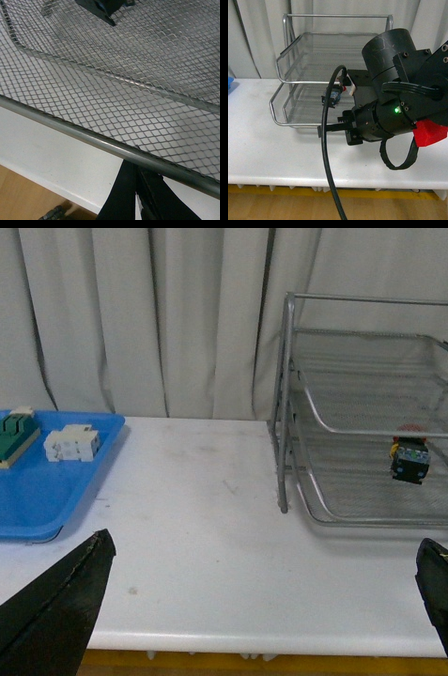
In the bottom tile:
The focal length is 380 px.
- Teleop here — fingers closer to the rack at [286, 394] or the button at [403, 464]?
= button
